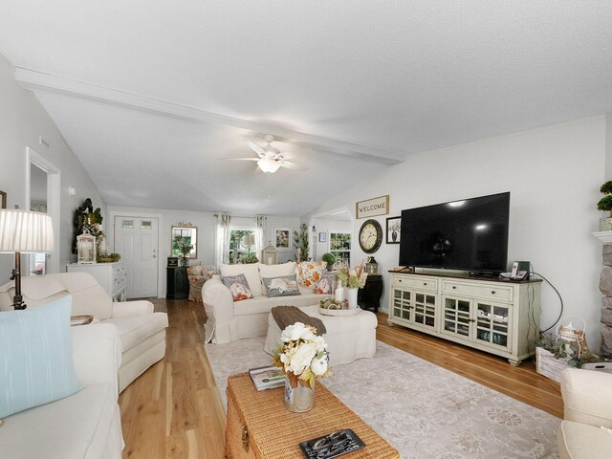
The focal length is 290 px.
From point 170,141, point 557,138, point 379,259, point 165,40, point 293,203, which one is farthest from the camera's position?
point 293,203

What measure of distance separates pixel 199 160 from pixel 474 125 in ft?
12.9

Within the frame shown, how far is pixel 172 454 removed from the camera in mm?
1650

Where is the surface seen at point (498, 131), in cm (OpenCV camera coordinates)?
(232, -118, 346)

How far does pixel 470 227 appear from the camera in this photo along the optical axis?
3.52m

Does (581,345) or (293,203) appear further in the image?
(293,203)

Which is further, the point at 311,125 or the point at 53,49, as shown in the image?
the point at 311,125

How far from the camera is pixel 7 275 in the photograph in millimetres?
2473

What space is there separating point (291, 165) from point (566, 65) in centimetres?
273

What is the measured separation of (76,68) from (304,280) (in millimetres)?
3560

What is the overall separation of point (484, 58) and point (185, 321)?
15.8 ft

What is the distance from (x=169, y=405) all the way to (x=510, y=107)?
4015mm

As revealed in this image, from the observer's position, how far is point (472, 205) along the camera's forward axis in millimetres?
3521

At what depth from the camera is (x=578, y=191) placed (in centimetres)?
301

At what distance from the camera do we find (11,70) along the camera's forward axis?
2.47 metres

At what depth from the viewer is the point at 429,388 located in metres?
2.44

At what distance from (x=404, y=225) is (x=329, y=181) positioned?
83.5 inches

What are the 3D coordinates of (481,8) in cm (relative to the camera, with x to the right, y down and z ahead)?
(102, -129, 168)

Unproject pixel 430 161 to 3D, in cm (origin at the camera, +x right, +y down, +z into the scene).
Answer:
(195, -107, 449)

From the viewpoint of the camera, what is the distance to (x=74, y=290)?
2689mm

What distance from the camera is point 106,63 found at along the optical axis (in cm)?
236

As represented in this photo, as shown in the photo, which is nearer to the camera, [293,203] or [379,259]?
[379,259]

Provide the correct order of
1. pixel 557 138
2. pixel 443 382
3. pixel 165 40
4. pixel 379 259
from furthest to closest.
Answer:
1. pixel 379 259
2. pixel 557 138
3. pixel 443 382
4. pixel 165 40
